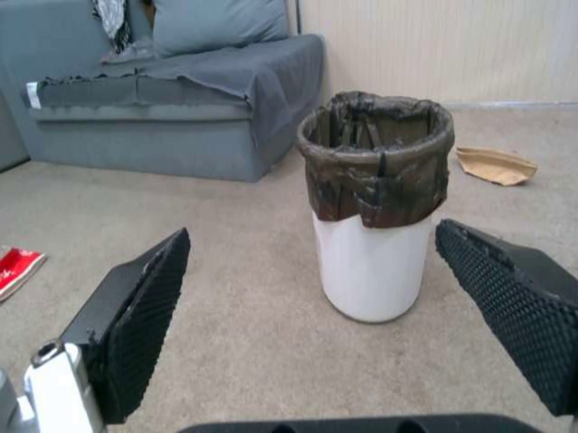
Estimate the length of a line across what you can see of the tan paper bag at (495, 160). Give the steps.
True size ≈ 9.0 cm
Endpoints: (490, 181), (498, 150)
Size in the image = √((498 − 490)² + (181 − 150)²) = 32 px
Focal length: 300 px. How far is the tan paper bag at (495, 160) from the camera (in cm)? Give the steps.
Distance from the camera = focal length × true size ÷ size in the image = 300 × 9.0 ÷ 32 = 84.4 cm
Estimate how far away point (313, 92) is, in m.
1.319
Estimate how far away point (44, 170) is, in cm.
137.2
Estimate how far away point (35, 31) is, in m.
1.379
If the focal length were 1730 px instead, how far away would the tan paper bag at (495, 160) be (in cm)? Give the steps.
Distance from the camera = focal length × true size ÷ size in the image = 1730 × 9.0 ÷ 32 = 486.6 cm
